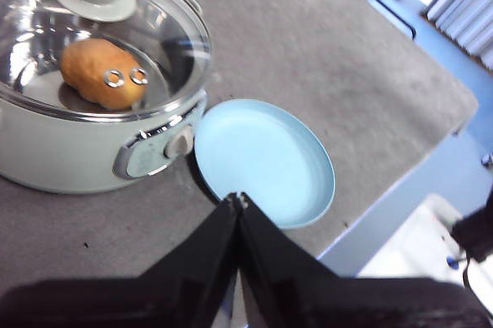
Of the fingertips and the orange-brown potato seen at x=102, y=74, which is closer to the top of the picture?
the orange-brown potato seen at x=102, y=74

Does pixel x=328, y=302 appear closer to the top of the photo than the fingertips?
no

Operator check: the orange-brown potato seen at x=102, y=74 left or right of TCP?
left

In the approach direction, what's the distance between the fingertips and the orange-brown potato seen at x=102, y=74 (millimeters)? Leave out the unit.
253

